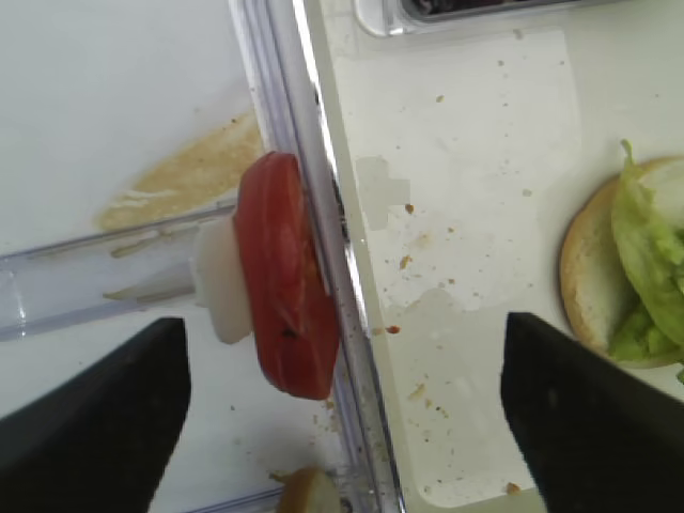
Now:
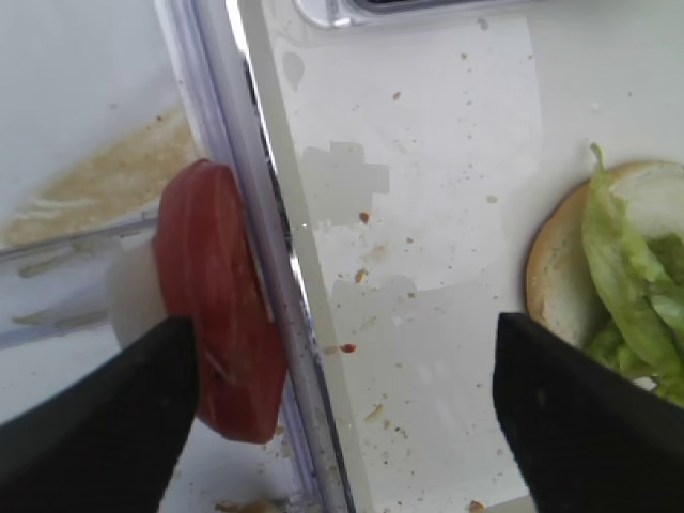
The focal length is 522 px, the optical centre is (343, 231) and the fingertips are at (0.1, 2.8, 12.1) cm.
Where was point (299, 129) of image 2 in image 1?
[353, 128]
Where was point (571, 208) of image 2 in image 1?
[602, 200]
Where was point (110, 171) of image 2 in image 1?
[191, 167]
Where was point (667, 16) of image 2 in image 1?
out of view
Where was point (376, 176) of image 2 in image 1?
[420, 171]
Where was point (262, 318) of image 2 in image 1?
[320, 292]
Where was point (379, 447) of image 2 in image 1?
[421, 425]
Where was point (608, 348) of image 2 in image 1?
[639, 331]
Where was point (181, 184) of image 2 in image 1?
[258, 168]
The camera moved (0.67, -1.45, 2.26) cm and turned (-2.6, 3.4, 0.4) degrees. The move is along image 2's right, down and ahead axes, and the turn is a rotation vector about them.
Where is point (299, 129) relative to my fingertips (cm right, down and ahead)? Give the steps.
In image 1: (353, 128)
Lens distortion: small
With the camera's turn undone = (353, 128) rotated by (2.6, -3.4, -0.4) degrees = (321, 103)
Parallax in y = 103 − 129 = -26 px
Pixels from centre = 103 − 231 = -128 px
Depth = (focal length × move down − pixels from centre × move ahead) ÷ parallax = (522 × (-1.45) − (-128) × 2.26) ÷ (-26) = (-756.9 − (-289.28)) ÷ (-26) = -467.62 ÷ (-26) = 18.0 cm
Right of the camera = (x − centre x) × depth ÷ focal length = (299 − 343) × 18.0 ÷ 522 = -1.5 cm
Down from the camera = (y − centre y) × depth ÷ focal length = (129 − 231) × 18.0 ÷ 522 = -3.5 cm
Offset = (right, down, depth) − fingertips = (-1.5, -3.5, 18.0) − (0.1, 2.8, 12.1) = (-1.6, -6.3, 5.9) cm
Would closing now pinch that exact spot? no
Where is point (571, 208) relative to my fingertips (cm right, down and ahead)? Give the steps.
In image 1: (602, 200)
Lens distortion: small
With the camera's turn undone = (602, 200) rotated by (2.6, -3.4, -0.4) degrees = (565, 176)
Parallax in y = 176 − 208 = -32 px
Pixels from centre = 176 − 231 = -55 px
Depth = (focal length × move down − pixels from centre × move ahead) ÷ parallax = (522 × (-1.45) − (-55) × 2.26) ÷ (-32) = (-756.9 − (-124.3)) ÷ (-32) = -632.6 ÷ (-32) = 19.8 cm
Right of the camera = (x − centre x) × depth ÷ focal length = (571 − 343) × 19.8 ÷ 522 = 8.6 cm
Down from the camera = (y − centre y) × depth ÷ focal length = (208 − 231) × 19.8 ÷ 522 = -0.9 cm
Offset = (right, down, depth) − fingertips = (8.6, -0.9, 19.8) − (0.1, 2.8, 12.1) = (8.5, -3.7, 7.7) cm
Would closing now pinch that exact spot? no
